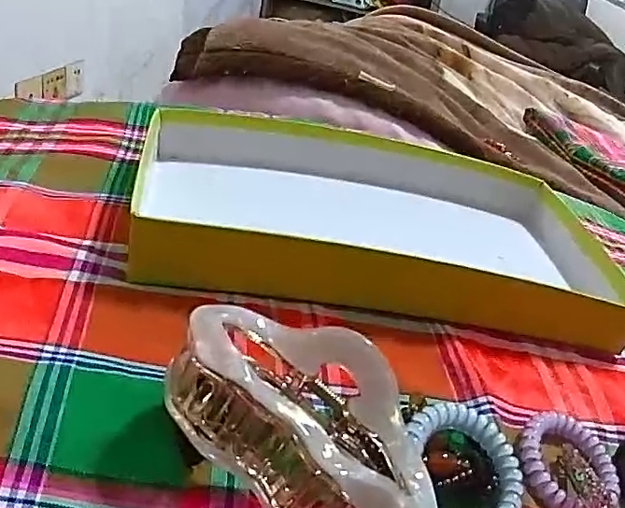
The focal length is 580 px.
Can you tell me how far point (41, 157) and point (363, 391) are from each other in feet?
0.87

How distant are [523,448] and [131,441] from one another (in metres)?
0.15

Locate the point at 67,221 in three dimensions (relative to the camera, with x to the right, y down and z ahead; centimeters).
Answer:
(-12.1, -2.0, 27.2)

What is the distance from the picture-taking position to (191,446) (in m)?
0.17

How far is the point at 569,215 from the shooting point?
0.38 metres

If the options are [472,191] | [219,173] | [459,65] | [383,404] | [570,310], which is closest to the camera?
[383,404]

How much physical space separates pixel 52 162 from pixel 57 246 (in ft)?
0.33

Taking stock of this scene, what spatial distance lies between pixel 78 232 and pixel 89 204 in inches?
1.27

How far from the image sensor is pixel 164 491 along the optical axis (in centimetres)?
16.0

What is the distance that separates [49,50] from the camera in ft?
3.86

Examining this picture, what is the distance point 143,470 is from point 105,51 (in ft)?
4.76

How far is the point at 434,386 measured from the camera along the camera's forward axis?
23.4 cm

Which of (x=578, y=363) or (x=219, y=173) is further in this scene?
(x=219, y=173)

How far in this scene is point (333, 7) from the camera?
2.32 m

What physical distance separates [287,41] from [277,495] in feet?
1.90

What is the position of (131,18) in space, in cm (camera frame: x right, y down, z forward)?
(-44.4, -68.0, 146.1)

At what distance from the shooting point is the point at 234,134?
36.5cm

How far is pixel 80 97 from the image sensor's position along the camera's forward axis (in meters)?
1.35

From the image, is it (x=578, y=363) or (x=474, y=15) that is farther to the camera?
(x=474, y=15)

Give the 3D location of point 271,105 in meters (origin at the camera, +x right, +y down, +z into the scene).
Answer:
(-0.035, -0.156, 0.590)

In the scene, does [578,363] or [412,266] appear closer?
[412,266]

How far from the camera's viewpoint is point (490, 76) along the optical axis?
1009 millimetres

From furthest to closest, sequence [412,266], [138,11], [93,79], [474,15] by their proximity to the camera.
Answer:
[474,15], [138,11], [93,79], [412,266]
